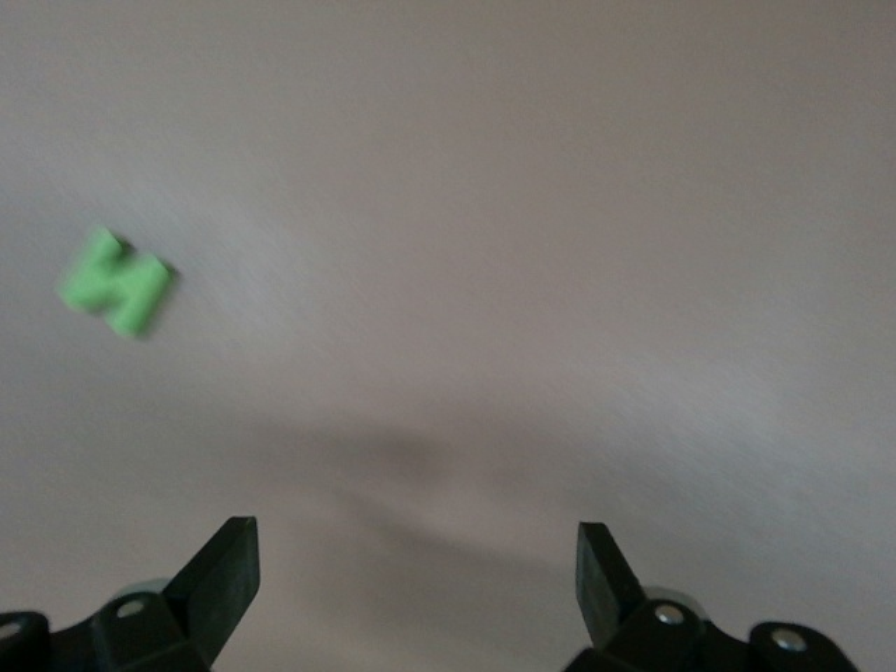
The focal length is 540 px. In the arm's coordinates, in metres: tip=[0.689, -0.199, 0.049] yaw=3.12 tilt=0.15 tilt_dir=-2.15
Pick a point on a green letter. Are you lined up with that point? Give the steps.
Green letter: pixel (114, 280)
Spot straight below the gripper: (416, 503)
Gap right in the picture ≈ -0.113 m
Gap up in the picture ≈ 0.089 m
Picture right, in the arm's axes = (cos(yaw), sin(yaw)) = (cos(3.12), sin(3.12)) = (-1.000, 0.022)
Picture up, in the arm's axes = (-sin(yaw), cos(yaw)) = (-0.022, -1.000)
Move = gap right × picture right + gap up × picture up = -0.113 × (-1.000, 0.022) + 0.089 × (-0.022, -1.000) = (0.111, -0.091) m
New position = tip + move = (0.689, -0.199) + (0.111, -0.091) = (0.800, -0.290) m
Length of the move = √(0.111² + (-0.091)²) = 0.144 m
Lined up (within 0.02 m)? 0.144 ≥ 0.02, so no
